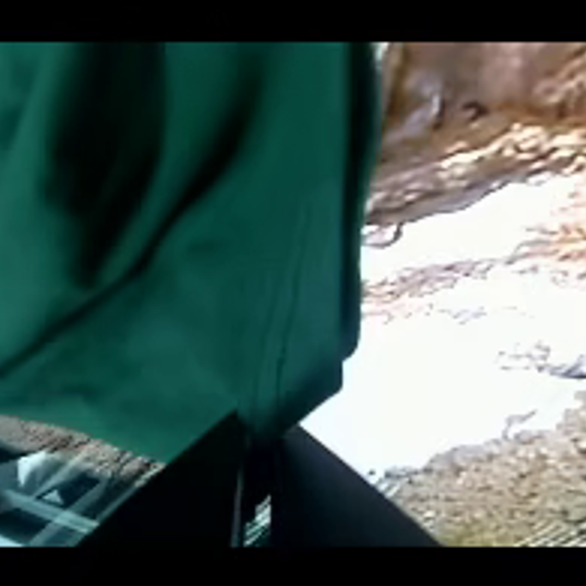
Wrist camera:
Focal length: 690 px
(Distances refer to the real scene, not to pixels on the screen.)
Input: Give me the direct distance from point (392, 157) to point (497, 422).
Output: 10.8 cm
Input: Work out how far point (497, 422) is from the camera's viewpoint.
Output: 26.8 cm
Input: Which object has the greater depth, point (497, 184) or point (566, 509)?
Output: point (566, 509)
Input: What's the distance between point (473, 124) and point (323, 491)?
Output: 13.9 cm
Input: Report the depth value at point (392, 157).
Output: 24.5 cm
